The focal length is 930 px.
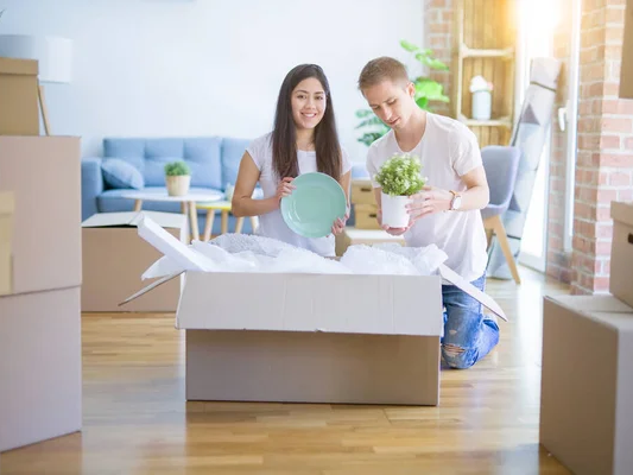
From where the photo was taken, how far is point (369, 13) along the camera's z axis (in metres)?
8.00

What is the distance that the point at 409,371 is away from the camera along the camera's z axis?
2.88 metres

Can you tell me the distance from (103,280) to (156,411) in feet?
5.80

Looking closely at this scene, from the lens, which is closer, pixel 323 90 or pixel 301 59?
pixel 323 90

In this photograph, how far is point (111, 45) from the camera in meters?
7.82

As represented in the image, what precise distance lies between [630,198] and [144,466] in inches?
130

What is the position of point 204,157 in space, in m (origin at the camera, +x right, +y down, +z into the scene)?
(-0.91, -0.65, 7.62)

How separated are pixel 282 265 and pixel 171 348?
105 cm

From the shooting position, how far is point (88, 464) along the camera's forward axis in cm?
235

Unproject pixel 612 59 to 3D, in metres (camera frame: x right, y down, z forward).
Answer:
(1.50, -0.90, 4.69)

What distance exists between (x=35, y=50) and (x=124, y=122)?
46.8 inches

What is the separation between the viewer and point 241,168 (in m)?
3.48

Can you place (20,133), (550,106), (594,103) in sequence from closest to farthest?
(20,133) → (594,103) → (550,106)

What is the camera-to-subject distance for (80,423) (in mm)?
2606

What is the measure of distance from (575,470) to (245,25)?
20.6ft

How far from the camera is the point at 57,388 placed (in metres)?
2.53

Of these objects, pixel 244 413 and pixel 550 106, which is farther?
pixel 550 106

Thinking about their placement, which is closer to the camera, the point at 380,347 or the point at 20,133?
the point at 20,133

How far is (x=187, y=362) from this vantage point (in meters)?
2.89

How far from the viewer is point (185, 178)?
640 cm

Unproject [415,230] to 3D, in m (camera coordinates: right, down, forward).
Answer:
(0.35, -0.02, 3.32)

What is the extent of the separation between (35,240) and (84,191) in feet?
15.3

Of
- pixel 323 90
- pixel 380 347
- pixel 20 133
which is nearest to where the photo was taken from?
pixel 20 133
